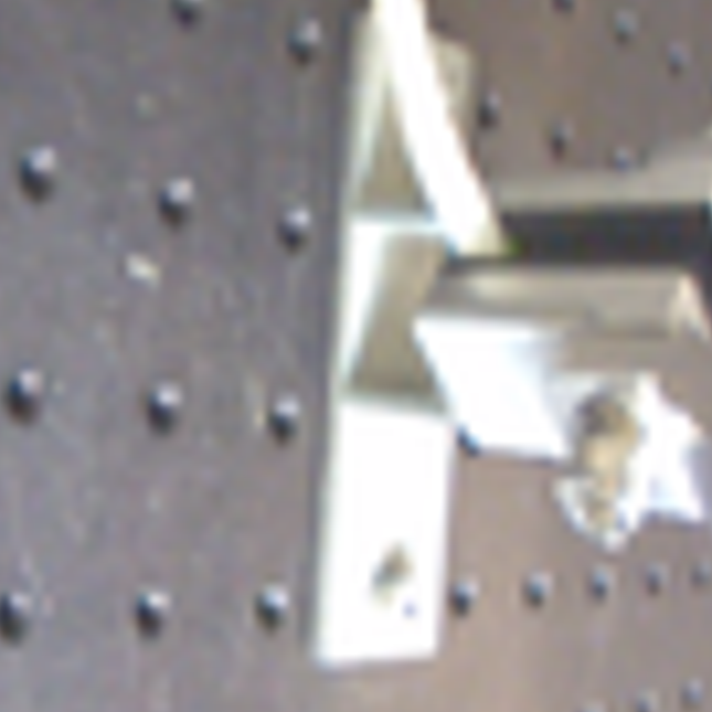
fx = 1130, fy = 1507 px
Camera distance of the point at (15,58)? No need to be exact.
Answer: about 156 mm
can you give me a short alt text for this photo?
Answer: a blurry close-up of pale brackets against a dark surface dotted with rows of small round spots.
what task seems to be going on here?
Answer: no clear task is visible, just a close-up look at some pale brackets on a dotted surface.
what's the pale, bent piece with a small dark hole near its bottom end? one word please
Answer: bracket
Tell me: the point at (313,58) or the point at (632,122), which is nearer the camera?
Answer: the point at (313,58)
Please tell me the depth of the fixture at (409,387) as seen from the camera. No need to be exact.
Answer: about 189 mm
